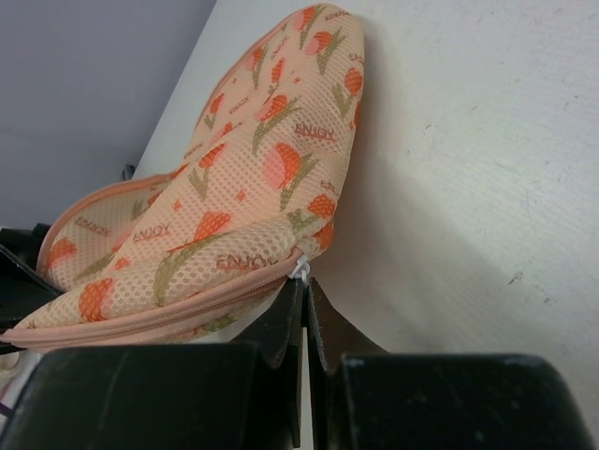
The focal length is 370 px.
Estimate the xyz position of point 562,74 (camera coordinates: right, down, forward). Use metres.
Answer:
(0.118, -0.072, 0.168)

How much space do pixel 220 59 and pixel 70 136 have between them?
34.2 cm

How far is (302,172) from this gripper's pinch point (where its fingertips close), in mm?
61

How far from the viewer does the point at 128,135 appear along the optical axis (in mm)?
695

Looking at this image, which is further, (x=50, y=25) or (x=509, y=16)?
(x=50, y=25)

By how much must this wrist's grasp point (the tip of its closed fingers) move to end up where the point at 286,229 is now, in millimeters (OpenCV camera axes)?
(-7, -19, 0)

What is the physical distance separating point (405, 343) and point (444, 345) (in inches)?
0.82

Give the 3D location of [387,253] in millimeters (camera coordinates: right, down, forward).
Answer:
(47, 13, 213)

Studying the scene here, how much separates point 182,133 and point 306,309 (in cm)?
49.2

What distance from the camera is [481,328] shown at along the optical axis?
164 millimetres

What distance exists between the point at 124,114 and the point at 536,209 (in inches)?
27.71

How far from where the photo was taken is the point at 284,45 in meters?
0.29

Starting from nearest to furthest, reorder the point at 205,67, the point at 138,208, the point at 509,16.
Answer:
the point at 509,16, the point at 138,208, the point at 205,67

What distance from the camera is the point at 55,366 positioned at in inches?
1.32

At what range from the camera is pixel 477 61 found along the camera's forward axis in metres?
0.20

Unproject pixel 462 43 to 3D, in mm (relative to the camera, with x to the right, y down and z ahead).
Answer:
(92, -110, 215)

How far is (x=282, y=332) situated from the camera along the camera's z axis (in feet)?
0.29

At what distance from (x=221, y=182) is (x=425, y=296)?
12.3 centimetres

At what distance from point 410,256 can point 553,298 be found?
70mm

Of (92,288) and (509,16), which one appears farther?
(509,16)

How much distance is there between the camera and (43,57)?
0.58 meters

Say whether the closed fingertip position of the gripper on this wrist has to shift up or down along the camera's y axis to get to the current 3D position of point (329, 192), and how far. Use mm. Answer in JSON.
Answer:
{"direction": "up", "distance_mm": 36}

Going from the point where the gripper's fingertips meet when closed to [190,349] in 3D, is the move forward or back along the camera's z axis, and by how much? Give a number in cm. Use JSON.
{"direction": "back", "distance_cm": 11.5}

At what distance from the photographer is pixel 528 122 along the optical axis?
6.84 inches

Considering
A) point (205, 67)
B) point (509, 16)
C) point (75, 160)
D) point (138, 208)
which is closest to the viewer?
point (509, 16)

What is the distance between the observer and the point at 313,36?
0.26m

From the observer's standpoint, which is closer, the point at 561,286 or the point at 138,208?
the point at 561,286
